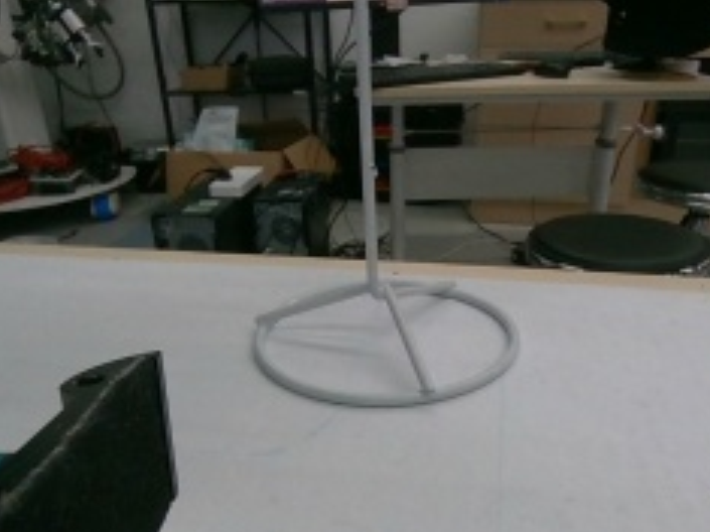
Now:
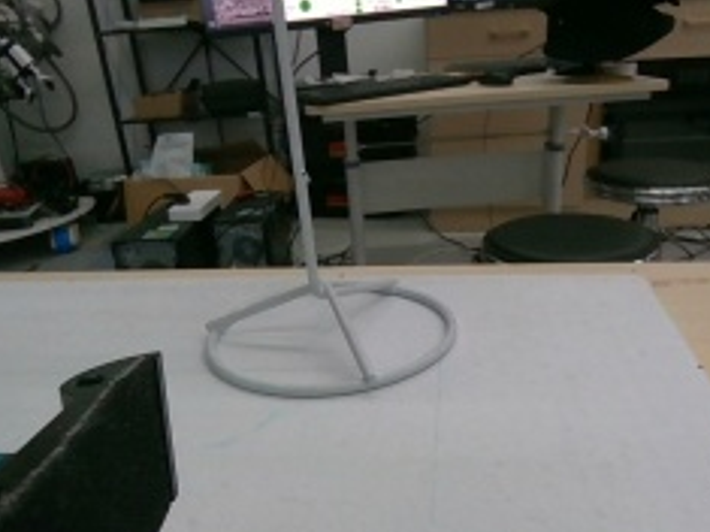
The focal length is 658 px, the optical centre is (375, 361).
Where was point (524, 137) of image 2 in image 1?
[574, 131]
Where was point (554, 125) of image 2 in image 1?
[606, 121]
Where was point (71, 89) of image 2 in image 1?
[119, 57]
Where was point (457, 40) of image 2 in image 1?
[512, 28]
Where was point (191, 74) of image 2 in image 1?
[240, 47]
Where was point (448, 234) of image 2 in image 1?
[487, 225]
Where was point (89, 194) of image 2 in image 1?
[131, 164]
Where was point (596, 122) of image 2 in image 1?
[650, 120]
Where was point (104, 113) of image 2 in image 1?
[150, 83]
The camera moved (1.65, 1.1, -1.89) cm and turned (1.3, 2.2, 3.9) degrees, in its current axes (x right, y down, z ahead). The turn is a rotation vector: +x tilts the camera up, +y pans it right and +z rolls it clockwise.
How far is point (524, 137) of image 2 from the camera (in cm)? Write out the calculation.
Match in image 1: (574, 131)
Lens distortion: small
Corrected for the turn = (574, 131) rotated by (-1.3, -2.2, -3.9) degrees = (530, 138)
Parallax in x = 530 - 524 = 6 px, too small to triangulate
Depth by eye ~ 239.7 cm
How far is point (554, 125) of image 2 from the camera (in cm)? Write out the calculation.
Match in image 1: (606, 121)
Lens distortion: small
Corrected for the turn = (606, 121) rotated by (-1.3, -2.2, -3.9) degrees = (560, 127)
Parallax in x = 560 - 554 = 6 px, too small to triangulate
Depth by eye ~ 177.3 cm
